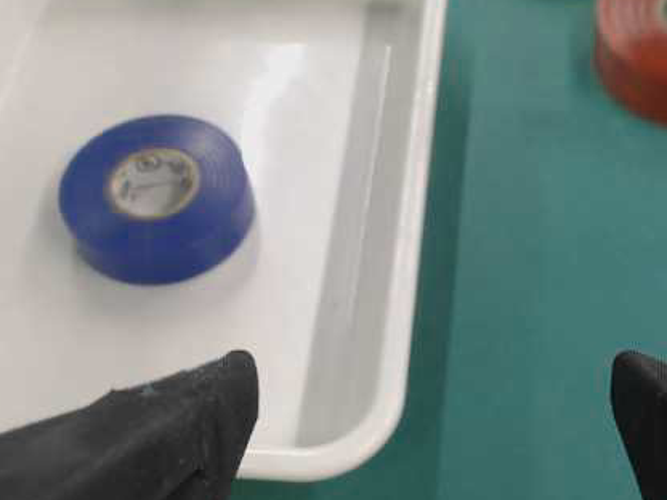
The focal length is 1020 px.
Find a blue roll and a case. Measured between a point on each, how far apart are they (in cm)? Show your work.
Blue roll: at (157, 197), depth ≈ 41.9 cm
Case: at (358, 278), depth ≈ 40.9 cm
Gap in the image plane ≈ 9.0 cm
Depth gap = 41.9 - 40.9 = 1.0 cm
Distance = sqrt(gap in the image plane^2 + depth gap^2) = sqrt(9.0^2 + 1.0^2) = 9.1 cm
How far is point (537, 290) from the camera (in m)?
0.41
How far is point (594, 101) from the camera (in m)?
0.46
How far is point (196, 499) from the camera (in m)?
0.14
